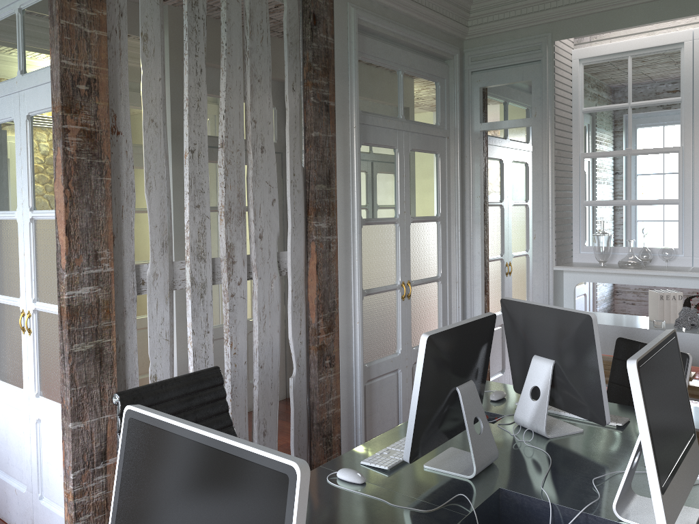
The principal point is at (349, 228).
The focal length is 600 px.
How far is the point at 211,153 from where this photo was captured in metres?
4.50

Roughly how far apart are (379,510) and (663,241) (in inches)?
116

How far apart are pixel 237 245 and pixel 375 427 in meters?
1.55

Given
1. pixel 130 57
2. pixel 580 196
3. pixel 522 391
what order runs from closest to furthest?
pixel 522 391
pixel 580 196
pixel 130 57

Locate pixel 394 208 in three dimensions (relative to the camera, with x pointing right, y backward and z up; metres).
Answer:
(0.28, -3.74, 0.12)

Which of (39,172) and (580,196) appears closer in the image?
(39,172)

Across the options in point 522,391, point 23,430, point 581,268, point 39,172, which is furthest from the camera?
point 581,268

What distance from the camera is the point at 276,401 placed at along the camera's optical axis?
2925mm

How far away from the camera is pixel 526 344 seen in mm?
2418

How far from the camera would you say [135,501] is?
1140mm

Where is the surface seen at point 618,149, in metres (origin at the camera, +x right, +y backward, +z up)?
(1.78, -4.01, 0.52)

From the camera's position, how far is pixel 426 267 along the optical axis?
13.3 feet

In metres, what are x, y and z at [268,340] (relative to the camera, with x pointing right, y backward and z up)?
(-0.39, -2.88, -0.54)

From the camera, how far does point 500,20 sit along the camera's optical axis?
4.04 m

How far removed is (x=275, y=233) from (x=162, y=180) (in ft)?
2.19

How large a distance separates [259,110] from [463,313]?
88.5 inches

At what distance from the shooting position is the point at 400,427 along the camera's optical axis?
2387mm

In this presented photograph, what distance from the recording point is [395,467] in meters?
2.02

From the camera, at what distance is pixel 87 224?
213cm

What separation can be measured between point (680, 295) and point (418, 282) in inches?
63.5

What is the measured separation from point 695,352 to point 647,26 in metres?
2.05

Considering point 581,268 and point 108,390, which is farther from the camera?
point 581,268

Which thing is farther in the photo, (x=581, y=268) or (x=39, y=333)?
(x=581, y=268)
